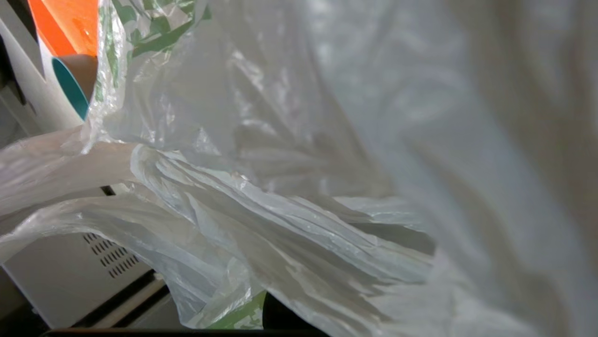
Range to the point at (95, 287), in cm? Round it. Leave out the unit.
84
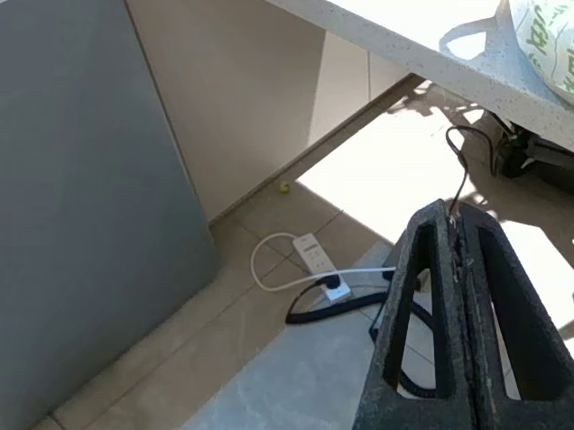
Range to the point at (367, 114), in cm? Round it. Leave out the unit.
181
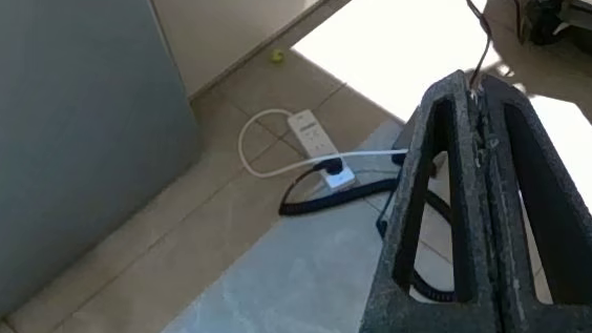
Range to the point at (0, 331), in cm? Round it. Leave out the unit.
135
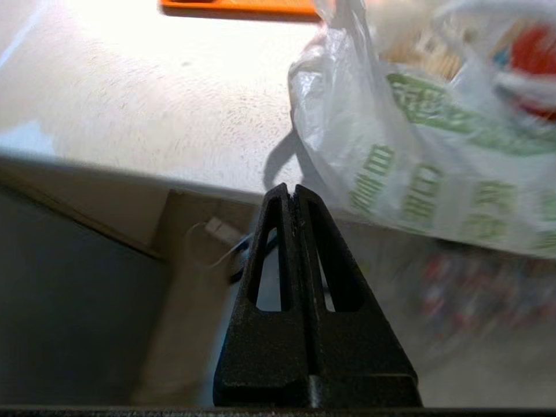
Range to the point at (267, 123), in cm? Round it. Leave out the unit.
47
